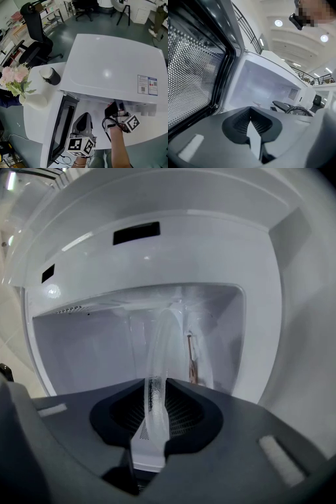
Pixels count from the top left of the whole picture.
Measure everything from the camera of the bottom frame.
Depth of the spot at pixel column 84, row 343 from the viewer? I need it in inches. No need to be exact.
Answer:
5 in
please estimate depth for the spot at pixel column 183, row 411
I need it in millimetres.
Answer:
75 mm
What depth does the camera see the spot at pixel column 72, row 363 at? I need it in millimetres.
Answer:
100 mm
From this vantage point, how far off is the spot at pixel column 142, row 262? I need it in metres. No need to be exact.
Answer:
0.04 m
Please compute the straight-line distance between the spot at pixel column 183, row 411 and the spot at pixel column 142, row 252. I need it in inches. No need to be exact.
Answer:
4 in
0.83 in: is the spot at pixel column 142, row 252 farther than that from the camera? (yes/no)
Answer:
yes
